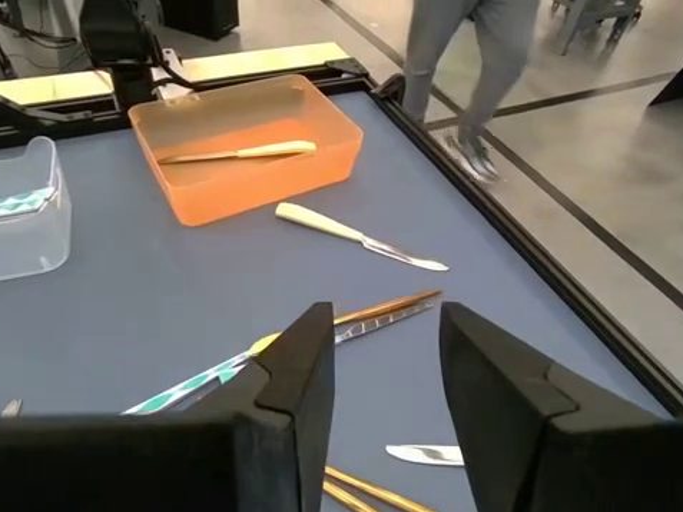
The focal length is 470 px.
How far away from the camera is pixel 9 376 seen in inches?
16.03

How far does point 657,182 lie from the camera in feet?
7.010

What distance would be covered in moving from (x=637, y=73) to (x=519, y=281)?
3173mm

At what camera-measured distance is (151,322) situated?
457 millimetres

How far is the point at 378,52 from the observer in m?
2.850

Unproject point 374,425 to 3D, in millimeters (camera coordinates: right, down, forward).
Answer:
(28, 146, 404)

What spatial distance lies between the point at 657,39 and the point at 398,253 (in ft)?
12.877

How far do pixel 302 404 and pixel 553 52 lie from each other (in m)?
3.578

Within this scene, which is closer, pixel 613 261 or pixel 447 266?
pixel 447 266

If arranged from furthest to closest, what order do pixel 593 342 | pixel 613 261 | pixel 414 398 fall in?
1. pixel 613 261
2. pixel 593 342
3. pixel 414 398

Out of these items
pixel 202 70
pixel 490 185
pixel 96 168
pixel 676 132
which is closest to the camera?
pixel 96 168

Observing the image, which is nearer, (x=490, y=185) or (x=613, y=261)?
(x=613, y=261)

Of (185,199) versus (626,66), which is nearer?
(185,199)

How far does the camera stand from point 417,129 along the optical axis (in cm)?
71.1

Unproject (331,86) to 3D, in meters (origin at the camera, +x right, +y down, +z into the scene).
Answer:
(-0.017, -0.283, 0.781)

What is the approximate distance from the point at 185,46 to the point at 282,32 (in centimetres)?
61.9

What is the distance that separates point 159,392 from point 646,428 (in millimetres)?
423

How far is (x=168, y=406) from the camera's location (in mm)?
399

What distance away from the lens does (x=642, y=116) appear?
8.431ft

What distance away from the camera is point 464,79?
2.682 m

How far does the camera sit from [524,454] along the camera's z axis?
67 millimetres

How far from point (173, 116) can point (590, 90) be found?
280.0 centimetres

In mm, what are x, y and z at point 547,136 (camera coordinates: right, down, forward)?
(1027, -596, 2324)
